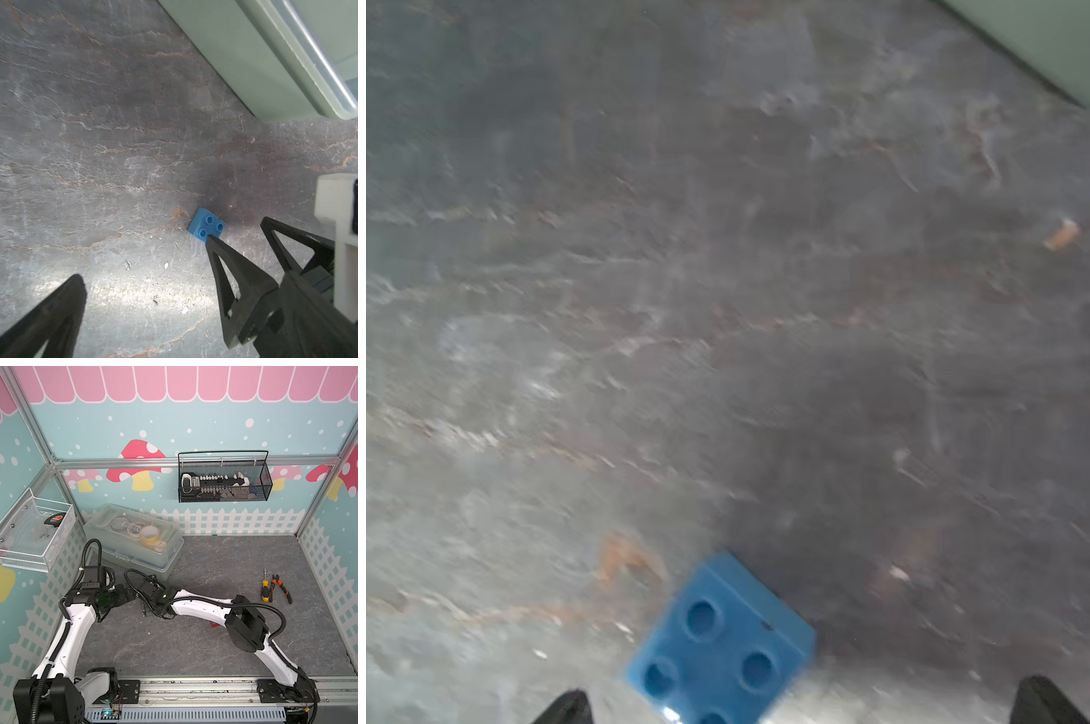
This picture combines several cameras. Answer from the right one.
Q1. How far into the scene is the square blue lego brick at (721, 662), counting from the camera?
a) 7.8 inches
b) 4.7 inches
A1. b

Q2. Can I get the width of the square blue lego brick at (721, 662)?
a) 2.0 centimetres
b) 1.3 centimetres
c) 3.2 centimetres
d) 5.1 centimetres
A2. c

